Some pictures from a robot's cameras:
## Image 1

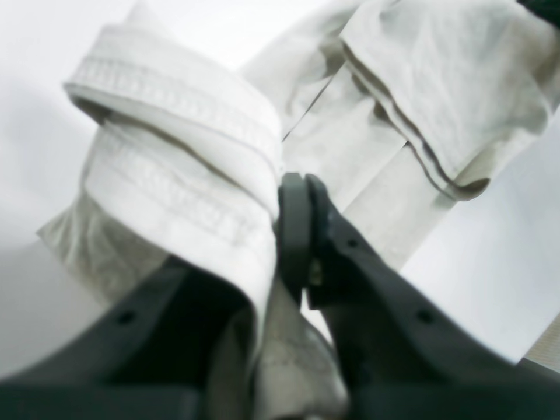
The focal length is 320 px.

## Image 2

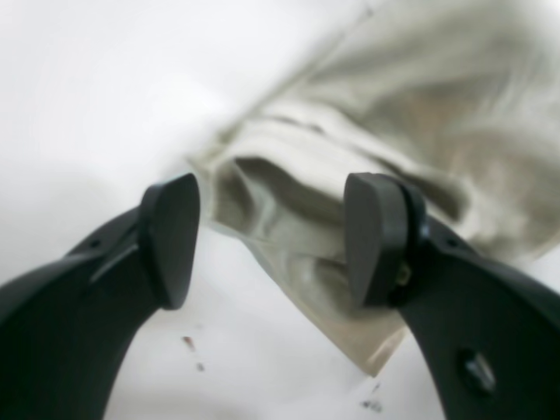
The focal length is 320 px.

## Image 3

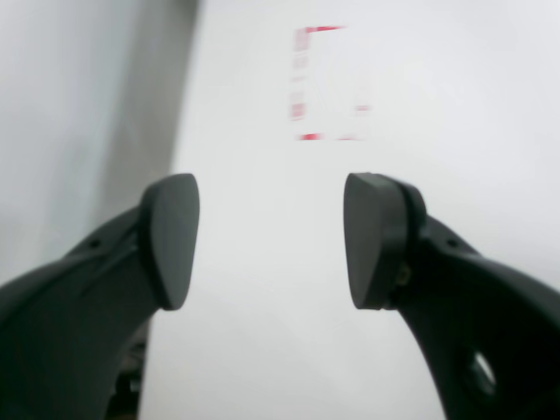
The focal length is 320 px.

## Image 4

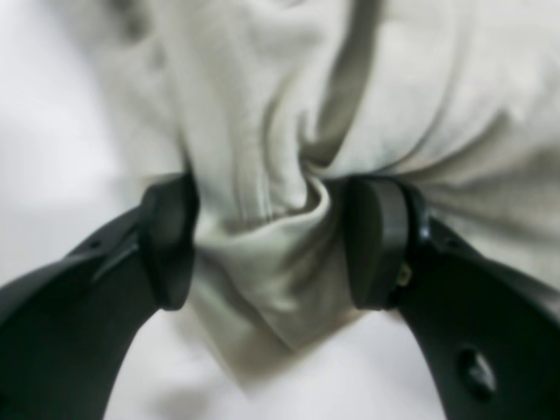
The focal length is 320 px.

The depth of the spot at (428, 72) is 9.8 centimeters.
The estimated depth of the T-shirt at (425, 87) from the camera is 9.8 centimeters.
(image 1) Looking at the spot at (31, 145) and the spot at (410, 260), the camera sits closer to the spot at (31, 145).
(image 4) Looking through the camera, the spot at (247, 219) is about 10.4 centimeters away.
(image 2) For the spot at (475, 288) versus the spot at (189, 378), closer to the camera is the spot at (475, 288).
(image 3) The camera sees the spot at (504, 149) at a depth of 32.2 centimeters.
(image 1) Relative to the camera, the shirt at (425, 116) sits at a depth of 23.3 centimeters.
